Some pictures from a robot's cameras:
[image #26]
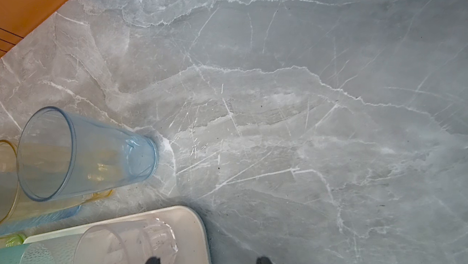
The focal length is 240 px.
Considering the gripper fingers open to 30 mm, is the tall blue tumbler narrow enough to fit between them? no
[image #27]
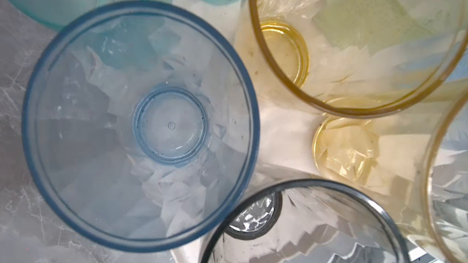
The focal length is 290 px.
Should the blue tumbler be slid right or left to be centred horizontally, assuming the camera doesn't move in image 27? right
